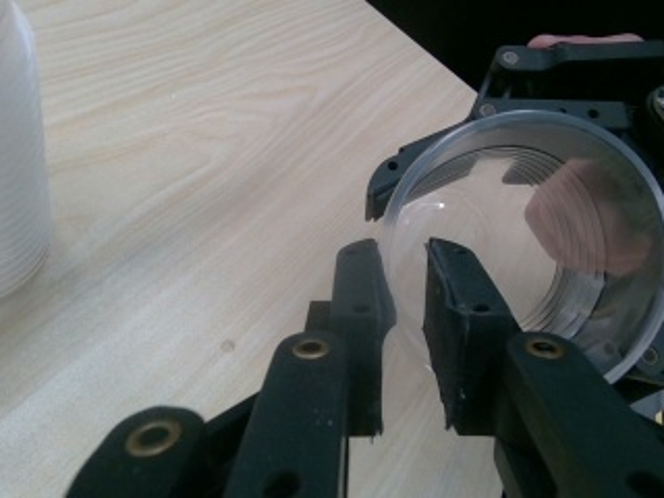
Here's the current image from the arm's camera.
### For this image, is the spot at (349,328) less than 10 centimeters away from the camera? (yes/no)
yes

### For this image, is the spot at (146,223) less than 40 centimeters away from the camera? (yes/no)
yes

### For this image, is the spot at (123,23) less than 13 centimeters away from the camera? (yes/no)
no

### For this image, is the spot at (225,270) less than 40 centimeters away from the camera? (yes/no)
yes

